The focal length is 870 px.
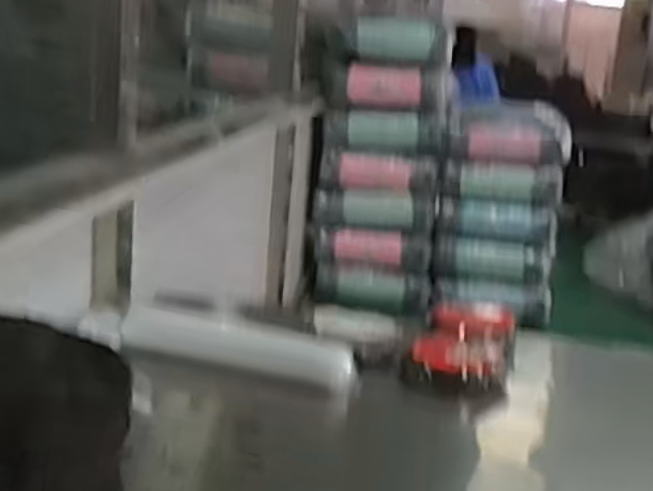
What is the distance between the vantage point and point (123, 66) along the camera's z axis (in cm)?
151.2

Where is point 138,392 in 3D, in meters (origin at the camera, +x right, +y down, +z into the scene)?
(-0.272, 0.215, 1.279)

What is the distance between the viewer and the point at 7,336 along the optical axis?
837 millimetres

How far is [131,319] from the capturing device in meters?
1.447

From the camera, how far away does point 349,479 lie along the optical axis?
130.2 cm

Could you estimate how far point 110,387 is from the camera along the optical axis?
0.853m

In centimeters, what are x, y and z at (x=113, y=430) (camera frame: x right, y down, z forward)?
(-20.4, 17.9, 84.7)

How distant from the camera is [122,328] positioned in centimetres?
143.6

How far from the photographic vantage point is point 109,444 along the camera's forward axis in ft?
2.769

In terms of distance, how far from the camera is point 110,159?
5.100 feet

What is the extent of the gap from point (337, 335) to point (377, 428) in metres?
0.187

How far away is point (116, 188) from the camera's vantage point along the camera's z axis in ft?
5.161

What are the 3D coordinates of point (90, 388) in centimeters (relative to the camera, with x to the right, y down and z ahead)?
(-22.1, 13.5, 82.8)
